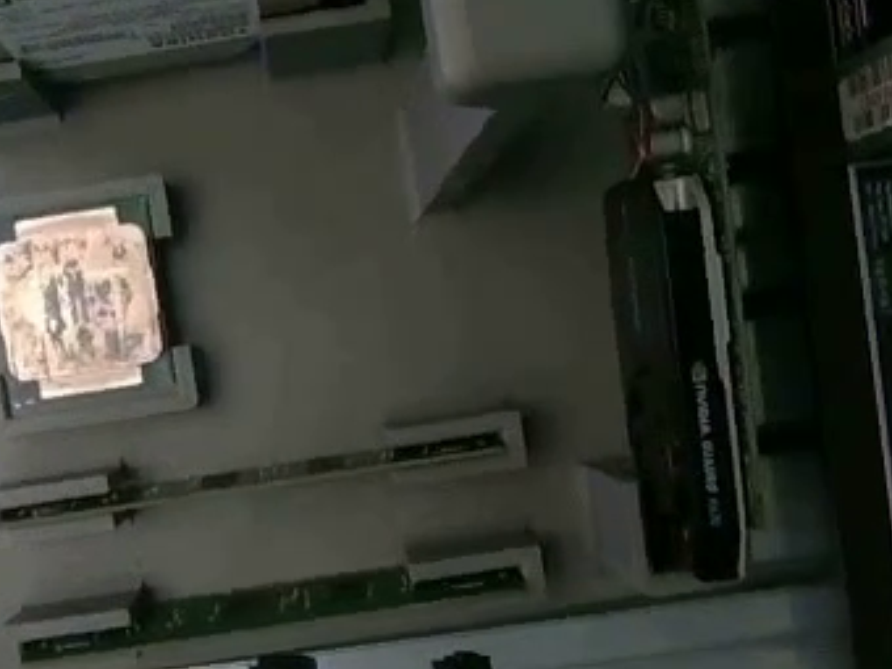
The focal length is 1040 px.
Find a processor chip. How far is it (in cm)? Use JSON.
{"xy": [72, 282], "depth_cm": 28.0}
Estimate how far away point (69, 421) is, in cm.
28.3
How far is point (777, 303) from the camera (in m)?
0.298
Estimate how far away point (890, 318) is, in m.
0.282
